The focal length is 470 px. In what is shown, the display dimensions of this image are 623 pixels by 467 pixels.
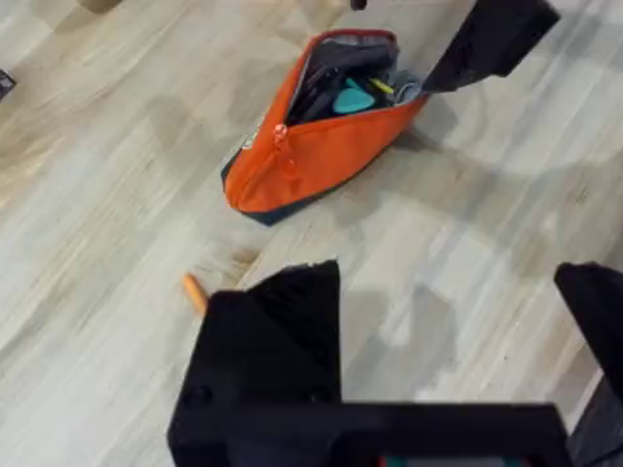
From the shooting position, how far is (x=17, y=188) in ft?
1.591

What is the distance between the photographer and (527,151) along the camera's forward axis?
0.516 m

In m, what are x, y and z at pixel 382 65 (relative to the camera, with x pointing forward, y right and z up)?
(0.489, 0.074, 0.174)

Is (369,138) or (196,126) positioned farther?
(196,126)

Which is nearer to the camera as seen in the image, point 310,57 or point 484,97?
point 310,57

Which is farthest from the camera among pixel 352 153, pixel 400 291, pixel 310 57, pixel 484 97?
pixel 484 97

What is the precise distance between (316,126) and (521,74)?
0.284 m

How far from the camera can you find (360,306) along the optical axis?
474mm

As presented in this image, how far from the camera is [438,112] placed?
52.0 centimetres

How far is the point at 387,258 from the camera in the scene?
48.5cm

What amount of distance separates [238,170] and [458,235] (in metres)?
0.238

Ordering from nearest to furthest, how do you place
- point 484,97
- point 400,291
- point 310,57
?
point 310,57
point 400,291
point 484,97

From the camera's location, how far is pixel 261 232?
0.485 m

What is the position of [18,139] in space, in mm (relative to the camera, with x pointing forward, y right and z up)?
(495, -293, 94)

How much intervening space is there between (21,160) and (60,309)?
6.14 inches

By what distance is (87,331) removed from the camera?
1.510ft

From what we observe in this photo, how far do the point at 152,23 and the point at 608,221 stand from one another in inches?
21.39

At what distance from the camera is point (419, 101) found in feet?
1.440

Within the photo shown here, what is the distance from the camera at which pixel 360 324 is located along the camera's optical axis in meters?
0.471

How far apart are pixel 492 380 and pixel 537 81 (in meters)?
0.342

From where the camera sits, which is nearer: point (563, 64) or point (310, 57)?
point (310, 57)

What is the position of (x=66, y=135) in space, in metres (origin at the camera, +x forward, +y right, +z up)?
(0.497, -0.247, 0.099)

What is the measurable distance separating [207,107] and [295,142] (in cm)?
14.7
